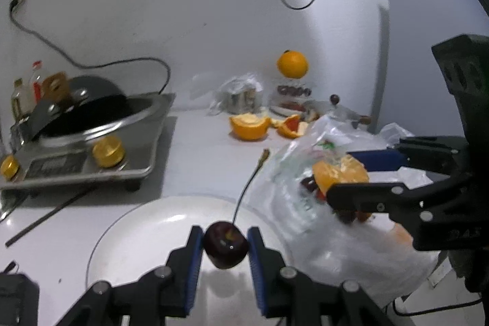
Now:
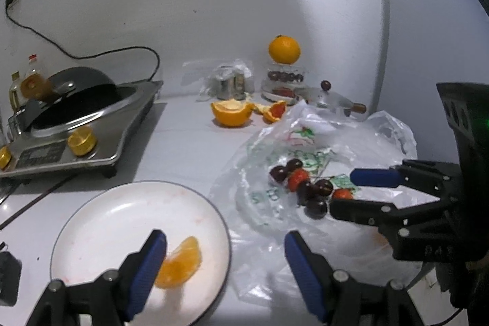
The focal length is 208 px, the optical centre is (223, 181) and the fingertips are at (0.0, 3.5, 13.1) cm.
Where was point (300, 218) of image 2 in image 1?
[334, 224]
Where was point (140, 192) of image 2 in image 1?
[177, 206]
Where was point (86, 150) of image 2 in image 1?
[114, 161]
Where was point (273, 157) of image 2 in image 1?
[300, 169]
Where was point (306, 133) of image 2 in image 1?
[328, 146]
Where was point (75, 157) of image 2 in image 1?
[100, 168]
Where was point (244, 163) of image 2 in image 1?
[276, 175]
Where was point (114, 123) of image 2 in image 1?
[138, 134]
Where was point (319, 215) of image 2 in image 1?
[350, 221]
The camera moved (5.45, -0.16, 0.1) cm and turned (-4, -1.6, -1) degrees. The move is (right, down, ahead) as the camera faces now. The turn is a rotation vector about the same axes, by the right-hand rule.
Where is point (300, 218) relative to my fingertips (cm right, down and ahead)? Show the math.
Match in image 1: (334, 224)
Lens distortion: too large to triangulate
Estimated depth ~ 23.9 cm
Right of the camera ~ 9.4 cm
Down from the camera ~ 4.5 cm
Offset = (right, down, depth) - fingertips = (9.4, 4.5, 23.9) - (0.0, 3.5, 13.1) = (9.4, 1.0, 10.8) cm
Between the fingers? no
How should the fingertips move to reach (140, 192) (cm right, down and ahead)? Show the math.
Match in image 1: (177, 206)
Lens distortion: too large to triangulate
Estimated depth ~ 23.8 cm
Right of the camera ~ -10.1 cm
Down from the camera ~ 1.3 cm
Offset = (right, down, depth) - fingertips = (-10.1, 1.3, 23.8) - (0.0, 3.5, 13.1) = (-10.1, -2.2, 10.7) cm
Between the fingers? no
